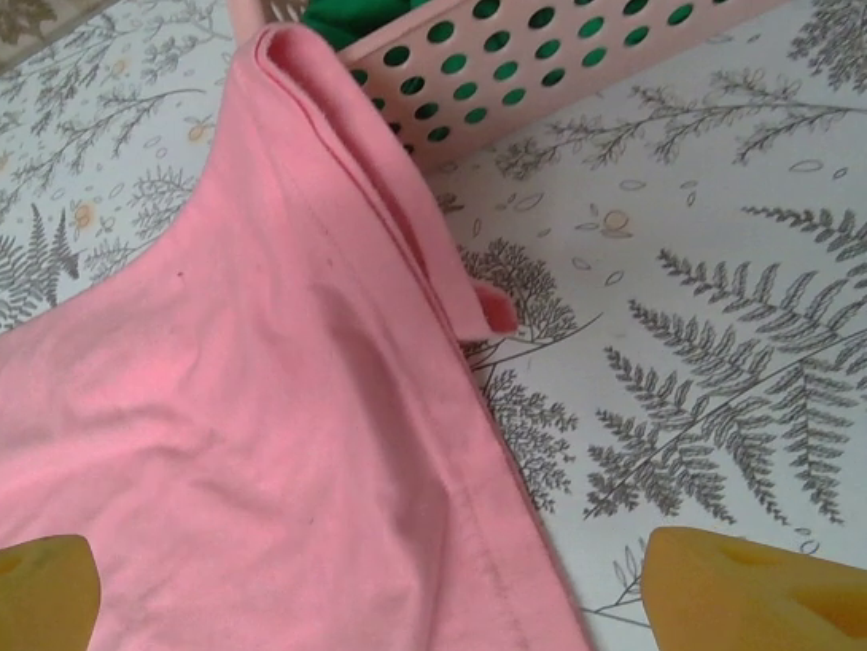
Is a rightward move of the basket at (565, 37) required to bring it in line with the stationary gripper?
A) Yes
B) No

B

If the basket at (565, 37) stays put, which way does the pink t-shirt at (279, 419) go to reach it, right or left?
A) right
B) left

A

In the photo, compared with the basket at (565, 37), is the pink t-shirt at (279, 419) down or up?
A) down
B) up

A

